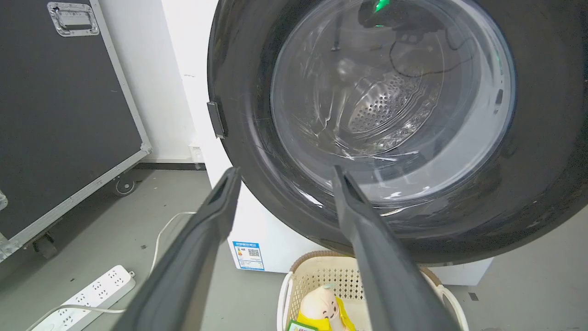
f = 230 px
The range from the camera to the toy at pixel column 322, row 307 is 398 mm.
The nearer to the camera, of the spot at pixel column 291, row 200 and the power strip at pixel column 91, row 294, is the spot at pixel column 291, row 200.
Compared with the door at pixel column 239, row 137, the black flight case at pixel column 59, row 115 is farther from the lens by 335 mm.
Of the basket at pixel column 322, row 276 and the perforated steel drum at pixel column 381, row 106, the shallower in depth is the perforated steel drum.
